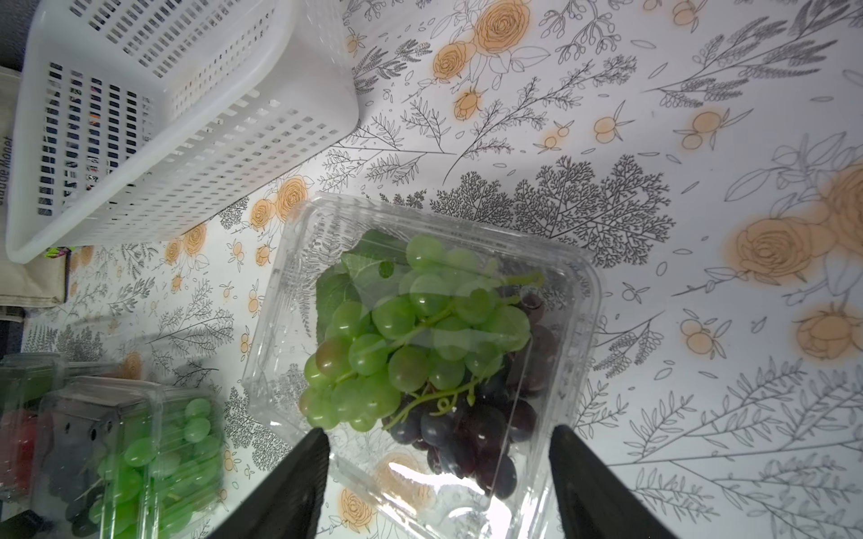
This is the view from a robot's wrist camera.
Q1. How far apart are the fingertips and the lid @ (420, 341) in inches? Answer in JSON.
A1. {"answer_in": 2.0}

